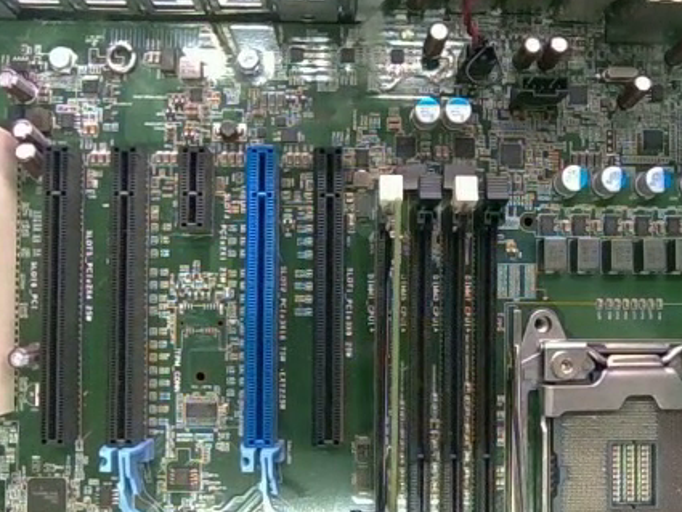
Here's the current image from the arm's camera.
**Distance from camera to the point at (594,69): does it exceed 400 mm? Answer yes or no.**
no

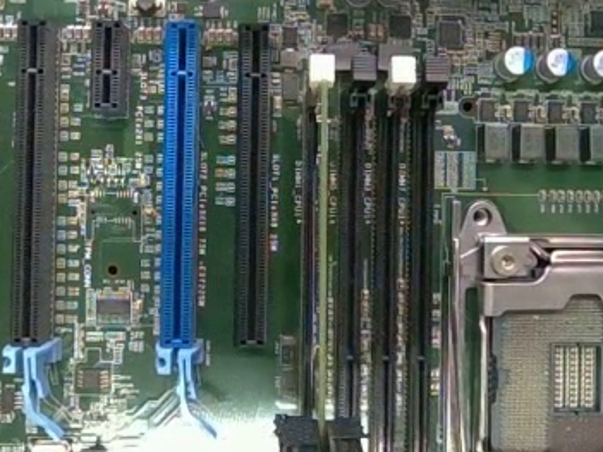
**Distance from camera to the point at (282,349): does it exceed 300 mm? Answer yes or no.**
no

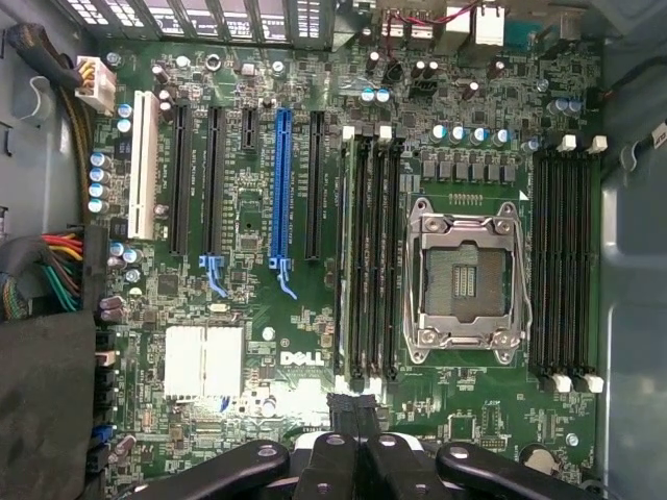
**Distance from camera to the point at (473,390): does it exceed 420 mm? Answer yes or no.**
no

